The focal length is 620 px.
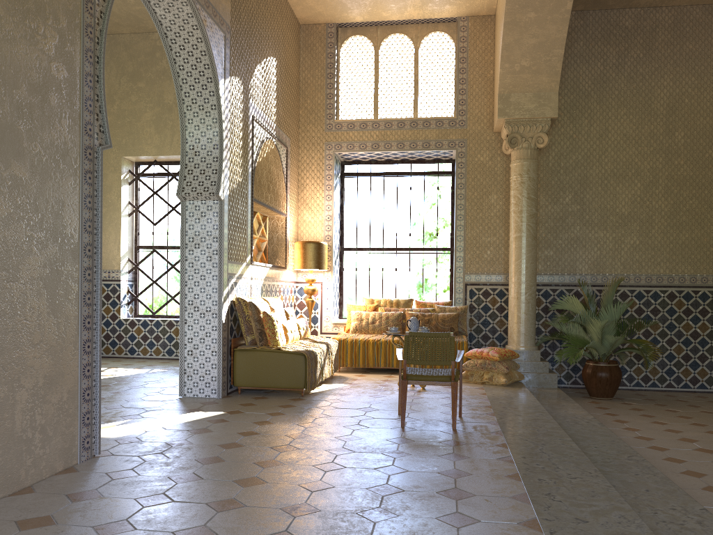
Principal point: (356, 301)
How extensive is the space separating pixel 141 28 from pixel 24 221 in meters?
11.6

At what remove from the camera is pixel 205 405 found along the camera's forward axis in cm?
906

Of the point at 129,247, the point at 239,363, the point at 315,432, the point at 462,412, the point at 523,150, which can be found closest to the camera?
the point at 315,432

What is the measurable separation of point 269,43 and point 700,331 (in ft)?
35.5

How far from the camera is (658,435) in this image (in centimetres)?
919

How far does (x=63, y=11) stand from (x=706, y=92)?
1287cm

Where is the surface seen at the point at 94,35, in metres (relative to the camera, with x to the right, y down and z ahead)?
(-2.59, -2.63, 6.09)

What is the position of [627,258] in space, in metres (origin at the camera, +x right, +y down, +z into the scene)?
(5.93, -0.95, 13.52)

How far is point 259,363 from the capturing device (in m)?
9.94

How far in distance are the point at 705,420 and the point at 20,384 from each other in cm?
1018

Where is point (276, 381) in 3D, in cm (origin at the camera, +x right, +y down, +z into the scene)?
(-129, 128, 990)

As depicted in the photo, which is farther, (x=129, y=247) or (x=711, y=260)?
(x=129, y=247)

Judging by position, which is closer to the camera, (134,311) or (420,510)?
(420,510)

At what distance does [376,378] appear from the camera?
12.2 metres

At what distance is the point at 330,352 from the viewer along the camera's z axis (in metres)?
11.5

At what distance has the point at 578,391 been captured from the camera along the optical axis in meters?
13.3

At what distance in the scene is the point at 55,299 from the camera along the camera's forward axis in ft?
18.2

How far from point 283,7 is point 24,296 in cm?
1010

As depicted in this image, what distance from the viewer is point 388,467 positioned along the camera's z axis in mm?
5977

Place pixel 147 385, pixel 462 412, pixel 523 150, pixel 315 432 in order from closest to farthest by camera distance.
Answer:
pixel 315 432 → pixel 462 412 → pixel 147 385 → pixel 523 150

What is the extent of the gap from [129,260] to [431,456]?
11.6m

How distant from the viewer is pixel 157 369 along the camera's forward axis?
13142 millimetres

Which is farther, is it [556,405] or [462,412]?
[556,405]
